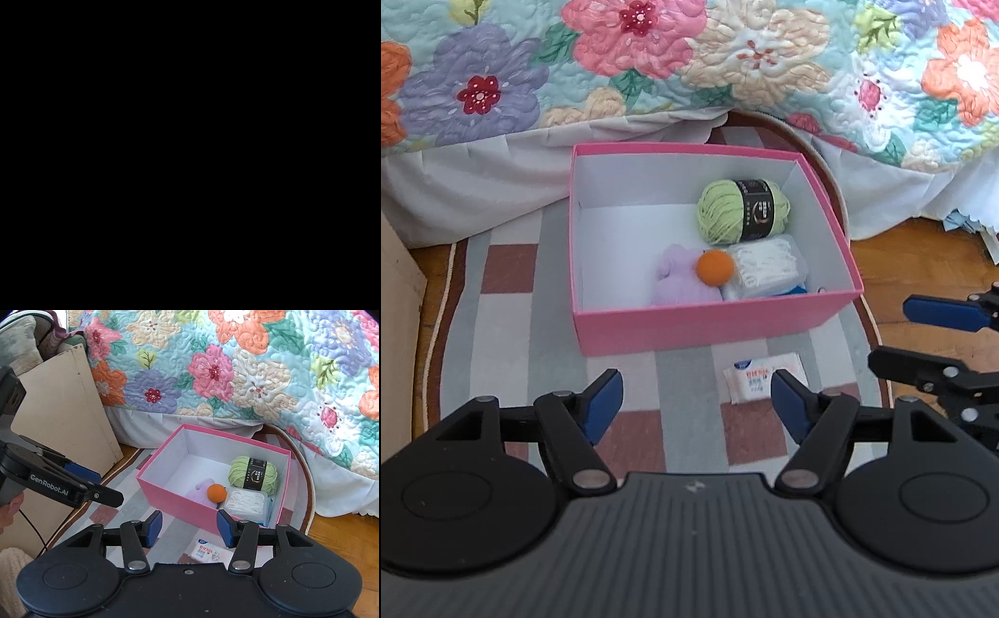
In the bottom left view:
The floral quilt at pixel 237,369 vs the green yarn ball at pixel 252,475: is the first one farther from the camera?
No.
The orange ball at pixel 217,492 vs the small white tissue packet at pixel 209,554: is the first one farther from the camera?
Yes.
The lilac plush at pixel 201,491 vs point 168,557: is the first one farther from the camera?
Yes.
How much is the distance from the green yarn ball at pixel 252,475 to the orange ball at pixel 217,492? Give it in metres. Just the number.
0.091
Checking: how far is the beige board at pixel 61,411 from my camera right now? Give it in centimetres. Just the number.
32.4
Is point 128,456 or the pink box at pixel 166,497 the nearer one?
pink box at pixel 166,497
